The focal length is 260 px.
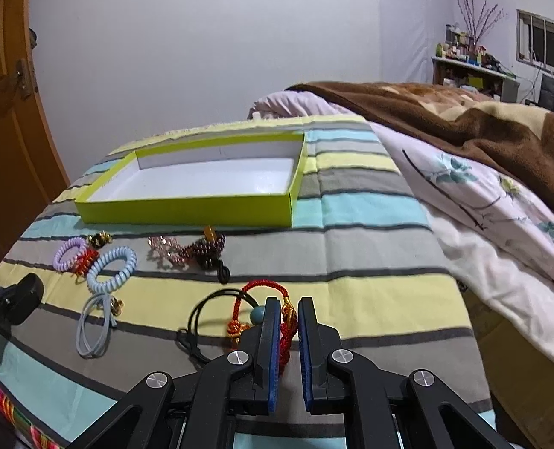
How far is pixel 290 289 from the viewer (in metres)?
0.170

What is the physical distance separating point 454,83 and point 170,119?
224.7 centimetres

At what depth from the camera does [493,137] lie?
1.412ft

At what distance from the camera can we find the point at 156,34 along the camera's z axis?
3.099 feet

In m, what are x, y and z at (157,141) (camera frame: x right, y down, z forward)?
(-0.256, -0.181, 0.504)

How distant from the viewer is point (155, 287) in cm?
18.2

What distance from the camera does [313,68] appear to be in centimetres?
137.5

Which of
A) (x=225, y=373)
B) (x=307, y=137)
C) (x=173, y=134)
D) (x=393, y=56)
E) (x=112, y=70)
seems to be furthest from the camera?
(x=393, y=56)

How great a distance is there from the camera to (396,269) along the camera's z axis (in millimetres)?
170

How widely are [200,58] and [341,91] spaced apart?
2.820 feet

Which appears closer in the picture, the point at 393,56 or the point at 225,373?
the point at 225,373

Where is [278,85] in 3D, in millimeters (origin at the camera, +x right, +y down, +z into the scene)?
(5, -803, 1364)

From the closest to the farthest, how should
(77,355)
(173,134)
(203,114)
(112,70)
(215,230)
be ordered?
(77,355)
(215,230)
(173,134)
(112,70)
(203,114)

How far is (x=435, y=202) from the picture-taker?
384mm

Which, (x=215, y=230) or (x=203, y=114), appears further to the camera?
(x=203, y=114)

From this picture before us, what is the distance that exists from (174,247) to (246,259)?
0.224 ft

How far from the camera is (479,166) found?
0.354m

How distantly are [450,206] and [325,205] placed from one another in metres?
0.268

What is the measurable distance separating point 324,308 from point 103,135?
1.435m

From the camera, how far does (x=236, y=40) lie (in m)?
1.126

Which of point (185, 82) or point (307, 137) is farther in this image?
point (185, 82)

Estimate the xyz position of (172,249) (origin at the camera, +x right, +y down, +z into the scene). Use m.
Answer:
(-0.090, 0.021, 0.214)
